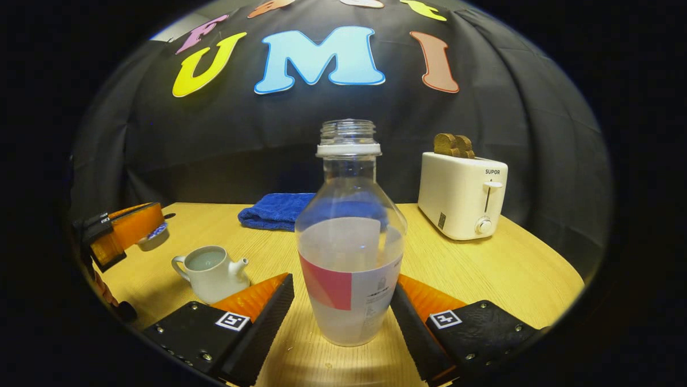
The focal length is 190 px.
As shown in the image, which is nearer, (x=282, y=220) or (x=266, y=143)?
(x=282, y=220)

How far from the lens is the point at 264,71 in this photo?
13.44 inches

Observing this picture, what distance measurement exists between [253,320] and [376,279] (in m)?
0.072

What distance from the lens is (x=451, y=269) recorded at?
7.47 inches

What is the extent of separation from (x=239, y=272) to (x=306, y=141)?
353 millimetres

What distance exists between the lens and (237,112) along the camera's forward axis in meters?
0.370

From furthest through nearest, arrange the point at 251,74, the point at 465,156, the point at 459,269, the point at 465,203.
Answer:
the point at 251,74, the point at 465,156, the point at 465,203, the point at 459,269

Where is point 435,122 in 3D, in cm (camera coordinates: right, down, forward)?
(24.8, -21.8, 41.0)

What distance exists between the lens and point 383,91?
382 millimetres

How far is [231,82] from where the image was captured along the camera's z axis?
337 millimetres

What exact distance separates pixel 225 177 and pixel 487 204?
23.89 inches

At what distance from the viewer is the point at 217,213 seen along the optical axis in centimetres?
39.9

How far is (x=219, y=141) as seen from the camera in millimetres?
393

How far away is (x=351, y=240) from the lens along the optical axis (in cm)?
7.2

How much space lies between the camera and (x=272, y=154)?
1.365ft

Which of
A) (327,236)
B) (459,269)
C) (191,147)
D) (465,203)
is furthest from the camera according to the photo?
(191,147)

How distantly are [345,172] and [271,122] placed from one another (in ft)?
1.330

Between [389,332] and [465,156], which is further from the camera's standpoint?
[465,156]

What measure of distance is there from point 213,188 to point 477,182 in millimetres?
635

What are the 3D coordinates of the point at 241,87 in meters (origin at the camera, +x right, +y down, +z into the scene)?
(-0.271, -0.329, 0.347)

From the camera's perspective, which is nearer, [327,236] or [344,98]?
[327,236]

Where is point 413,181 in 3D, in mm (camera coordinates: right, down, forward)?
(184, -36, 453)

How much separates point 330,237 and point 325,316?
0.224ft
